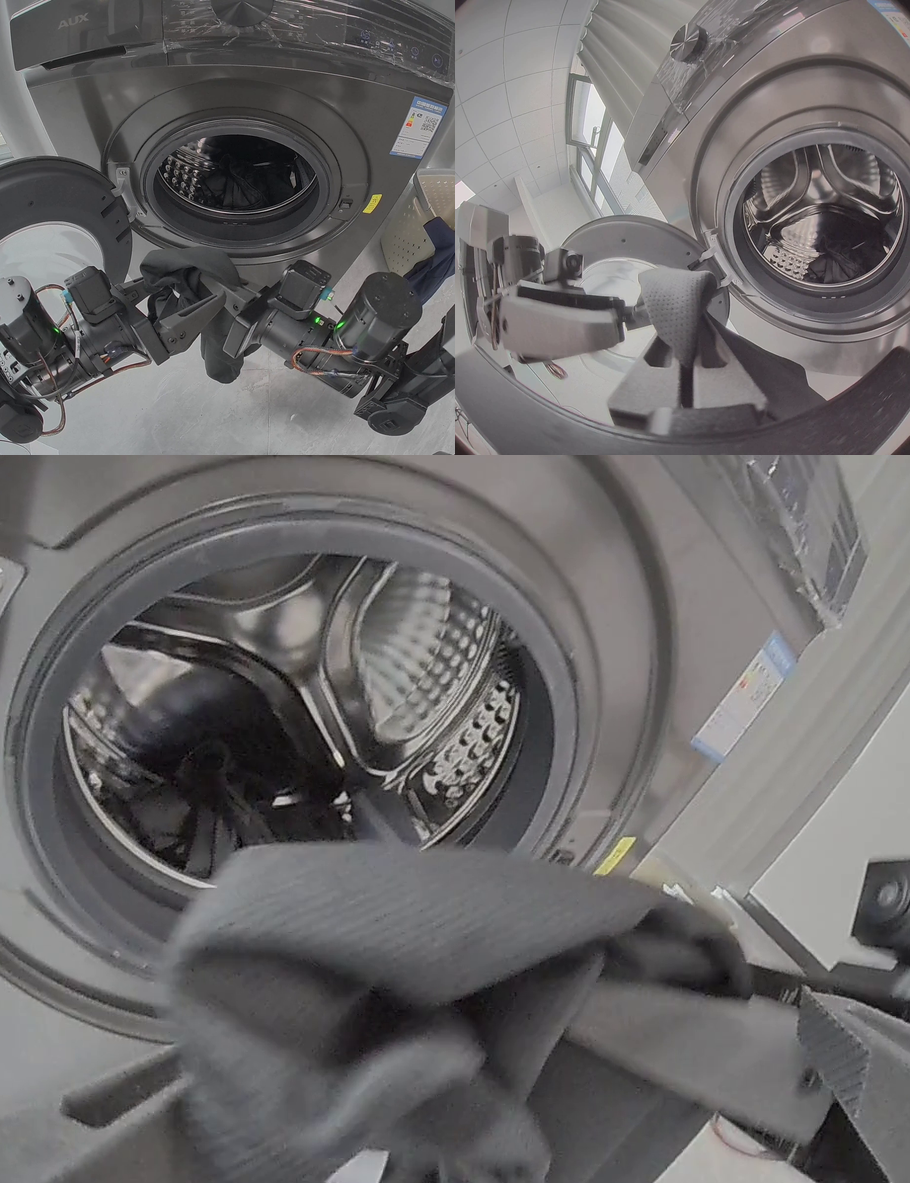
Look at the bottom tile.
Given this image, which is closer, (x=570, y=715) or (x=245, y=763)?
(x=570, y=715)

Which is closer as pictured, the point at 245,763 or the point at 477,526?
the point at 477,526

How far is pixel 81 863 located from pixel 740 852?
2380mm

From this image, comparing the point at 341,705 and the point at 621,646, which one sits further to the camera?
the point at 341,705

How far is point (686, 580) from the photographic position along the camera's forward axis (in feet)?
0.837

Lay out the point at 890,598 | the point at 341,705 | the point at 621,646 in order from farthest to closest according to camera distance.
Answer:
the point at 890,598
the point at 341,705
the point at 621,646

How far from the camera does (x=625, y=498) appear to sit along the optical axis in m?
0.212

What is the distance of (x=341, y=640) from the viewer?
1.649 feet

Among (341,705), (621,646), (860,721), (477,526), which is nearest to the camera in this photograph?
(477,526)

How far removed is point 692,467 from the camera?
0.204 meters

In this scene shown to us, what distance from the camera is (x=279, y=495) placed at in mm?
171

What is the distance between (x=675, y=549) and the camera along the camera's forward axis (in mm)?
238

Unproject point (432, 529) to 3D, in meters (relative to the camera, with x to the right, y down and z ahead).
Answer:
(-0.013, -0.122, 0.199)

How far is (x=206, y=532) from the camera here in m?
0.169

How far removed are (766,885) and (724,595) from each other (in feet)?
7.889

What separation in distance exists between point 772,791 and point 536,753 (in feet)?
6.402

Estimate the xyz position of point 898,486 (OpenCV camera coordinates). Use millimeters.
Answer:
(1285, -959, 950)

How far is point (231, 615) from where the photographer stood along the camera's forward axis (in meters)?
0.449

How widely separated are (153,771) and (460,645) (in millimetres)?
379

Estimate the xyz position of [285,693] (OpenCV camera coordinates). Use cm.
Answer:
(-18.1, -12.8, 52.8)

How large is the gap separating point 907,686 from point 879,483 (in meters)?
1.246

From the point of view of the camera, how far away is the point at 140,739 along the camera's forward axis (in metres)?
0.516
